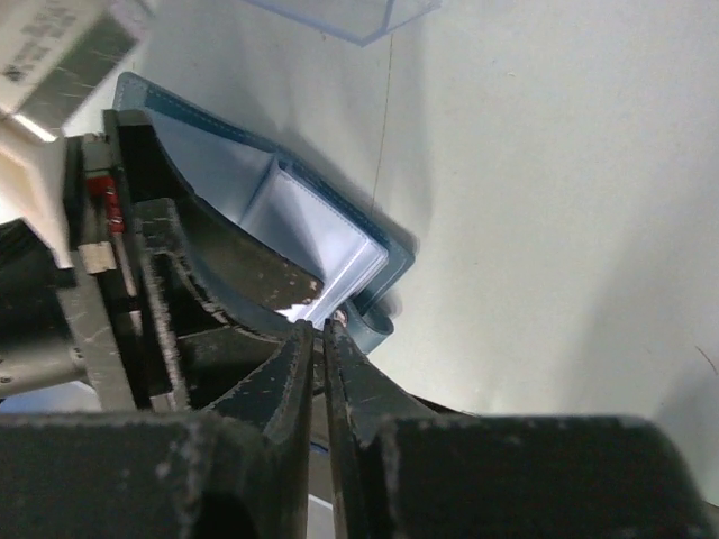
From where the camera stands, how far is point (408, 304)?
0.806 feet

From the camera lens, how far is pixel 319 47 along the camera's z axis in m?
0.195

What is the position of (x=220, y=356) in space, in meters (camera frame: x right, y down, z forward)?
(-0.047, 0.029, 0.159)

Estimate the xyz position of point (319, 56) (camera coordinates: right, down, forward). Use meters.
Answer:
(-0.017, -0.087, 0.197)

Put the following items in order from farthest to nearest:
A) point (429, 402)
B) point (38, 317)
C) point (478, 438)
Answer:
point (429, 402), point (38, 317), point (478, 438)

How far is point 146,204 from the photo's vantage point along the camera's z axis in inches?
5.19

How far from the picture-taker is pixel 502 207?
7.93 inches

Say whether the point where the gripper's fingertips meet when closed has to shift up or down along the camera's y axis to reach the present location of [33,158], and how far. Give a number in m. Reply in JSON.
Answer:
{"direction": "up", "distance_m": 0.045}

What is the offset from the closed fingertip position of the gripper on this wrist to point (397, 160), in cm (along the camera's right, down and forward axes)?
(2.9, -6.4, 6.0)

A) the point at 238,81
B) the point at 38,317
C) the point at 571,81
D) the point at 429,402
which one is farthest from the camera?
the point at 429,402

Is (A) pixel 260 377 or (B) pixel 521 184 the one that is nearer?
(A) pixel 260 377

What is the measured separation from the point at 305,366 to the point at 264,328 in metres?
0.066

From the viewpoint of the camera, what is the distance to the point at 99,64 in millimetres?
109

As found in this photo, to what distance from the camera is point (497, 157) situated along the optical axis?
0.630ft

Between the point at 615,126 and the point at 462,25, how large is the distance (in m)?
0.063

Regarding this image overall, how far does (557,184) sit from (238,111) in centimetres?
14.3

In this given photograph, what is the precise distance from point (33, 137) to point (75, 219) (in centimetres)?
2.5

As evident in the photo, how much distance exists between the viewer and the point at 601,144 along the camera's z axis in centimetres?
17.7

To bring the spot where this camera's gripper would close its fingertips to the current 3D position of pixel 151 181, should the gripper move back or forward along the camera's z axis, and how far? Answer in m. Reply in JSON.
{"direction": "forward", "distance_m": 0.026}

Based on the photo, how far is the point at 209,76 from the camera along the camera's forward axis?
0.725 feet

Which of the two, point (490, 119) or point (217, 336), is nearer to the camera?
point (217, 336)

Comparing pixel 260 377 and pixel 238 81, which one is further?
pixel 238 81

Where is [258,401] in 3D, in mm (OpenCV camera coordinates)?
(-17, 23, 82)

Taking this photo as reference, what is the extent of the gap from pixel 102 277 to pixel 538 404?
0.683 feet

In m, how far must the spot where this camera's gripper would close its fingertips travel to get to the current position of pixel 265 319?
0.028

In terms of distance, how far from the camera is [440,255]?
8.81 inches
